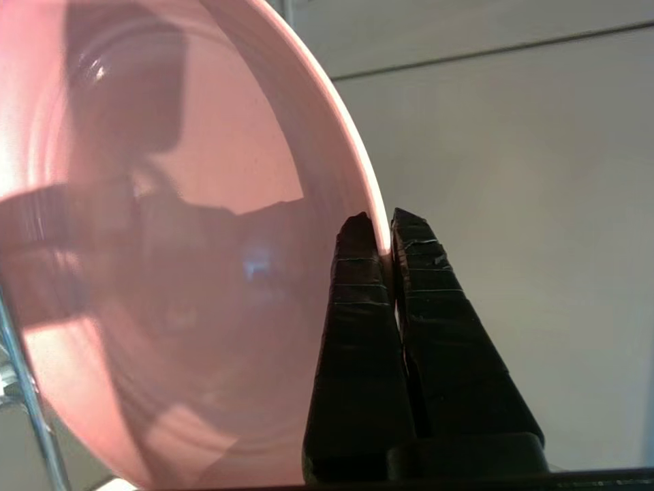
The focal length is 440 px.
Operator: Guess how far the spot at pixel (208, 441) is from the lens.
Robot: It's about 18.7 centimeters away.
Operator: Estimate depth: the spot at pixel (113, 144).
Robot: I'd say 18.9 centimeters.
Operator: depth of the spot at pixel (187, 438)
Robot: I'd say 18.8 centimeters.
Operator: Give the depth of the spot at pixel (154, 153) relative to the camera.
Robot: 18.2 centimeters from the camera.
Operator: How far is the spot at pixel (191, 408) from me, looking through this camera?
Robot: Roughly 19.4 centimeters from the viewpoint.
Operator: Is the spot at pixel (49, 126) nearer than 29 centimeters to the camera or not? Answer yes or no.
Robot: Yes
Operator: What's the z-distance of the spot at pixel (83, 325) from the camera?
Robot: 20.3 centimeters, roughly.
